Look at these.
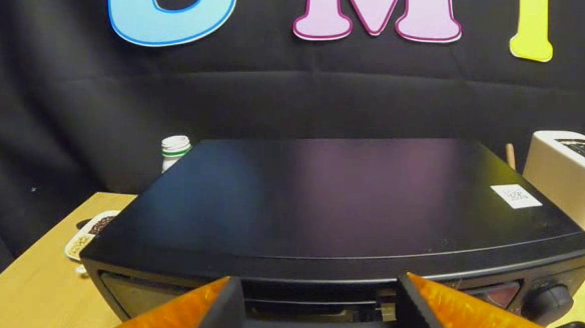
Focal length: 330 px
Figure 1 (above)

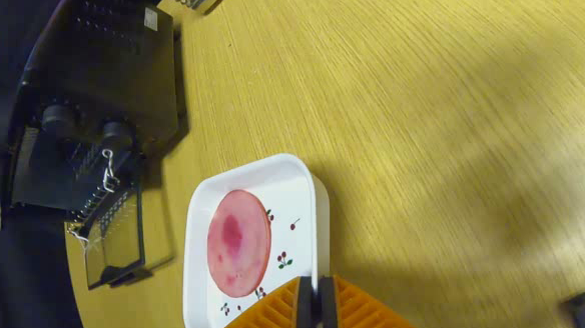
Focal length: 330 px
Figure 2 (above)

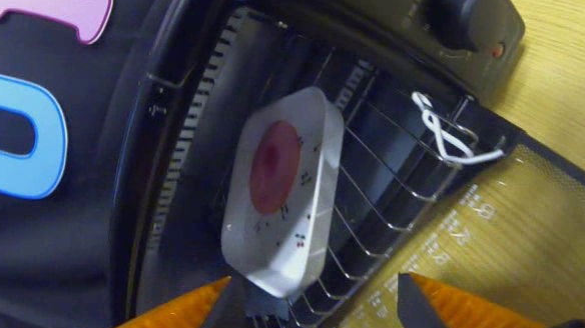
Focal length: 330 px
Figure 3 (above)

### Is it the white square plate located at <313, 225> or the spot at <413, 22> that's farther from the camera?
the white square plate located at <313, 225>

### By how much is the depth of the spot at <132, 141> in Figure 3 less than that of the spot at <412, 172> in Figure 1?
0.161 m

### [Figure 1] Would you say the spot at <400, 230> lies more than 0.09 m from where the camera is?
yes

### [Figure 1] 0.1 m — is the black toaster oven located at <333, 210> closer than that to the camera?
no

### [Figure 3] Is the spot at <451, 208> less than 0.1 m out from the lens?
no

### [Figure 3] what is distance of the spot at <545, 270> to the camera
0.130 m

